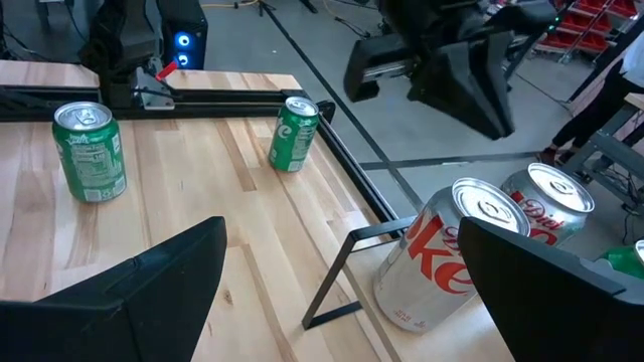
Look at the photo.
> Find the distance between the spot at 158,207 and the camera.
Roughly 45.1 cm.
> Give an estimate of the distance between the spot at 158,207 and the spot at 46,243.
About 12.5 cm.
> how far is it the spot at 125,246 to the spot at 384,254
approx 31.2 cm
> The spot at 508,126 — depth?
The spot at 508,126 sits about 24.4 cm away.
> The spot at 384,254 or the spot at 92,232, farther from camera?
The spot at 92,232 lies farther out.
